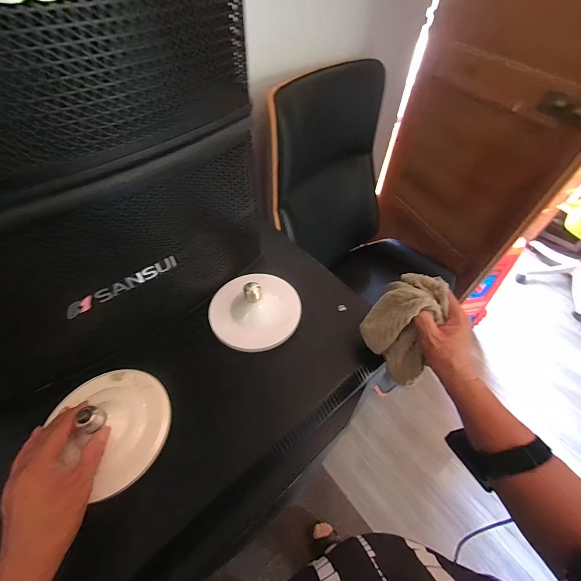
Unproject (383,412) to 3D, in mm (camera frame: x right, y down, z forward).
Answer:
(439, 572, 1379)

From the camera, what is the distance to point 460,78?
0.90 metres

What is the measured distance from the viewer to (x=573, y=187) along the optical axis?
174.8cm

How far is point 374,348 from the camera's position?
40.9cm

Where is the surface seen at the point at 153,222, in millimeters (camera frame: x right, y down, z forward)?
(-227, -113, 481)

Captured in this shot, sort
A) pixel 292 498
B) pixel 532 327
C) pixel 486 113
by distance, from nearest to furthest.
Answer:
pixel 486 113 < pixel 292 498 < pixel 532 327

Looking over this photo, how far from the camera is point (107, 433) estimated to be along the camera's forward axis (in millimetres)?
326

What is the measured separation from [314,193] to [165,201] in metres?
0.67

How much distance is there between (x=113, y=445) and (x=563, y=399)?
1.94 m

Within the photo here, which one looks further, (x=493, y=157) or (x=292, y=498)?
(x=292, y=498)

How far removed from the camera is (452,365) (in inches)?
13.73

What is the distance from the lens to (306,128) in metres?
0.95

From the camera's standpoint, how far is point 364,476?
46.67 inches

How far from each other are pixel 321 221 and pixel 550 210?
2010mm

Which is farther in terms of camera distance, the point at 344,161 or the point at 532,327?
the point at 532,327

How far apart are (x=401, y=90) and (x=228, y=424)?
126.4 cm

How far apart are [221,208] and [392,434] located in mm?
1300

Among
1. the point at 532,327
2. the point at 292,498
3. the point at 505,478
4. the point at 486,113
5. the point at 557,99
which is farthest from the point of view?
the point at 532,327

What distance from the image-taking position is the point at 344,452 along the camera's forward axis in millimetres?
1198

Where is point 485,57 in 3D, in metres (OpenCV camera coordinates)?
(0.552, -0.662, 0.811)

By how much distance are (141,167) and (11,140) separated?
0.14 metres

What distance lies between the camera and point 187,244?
508mm
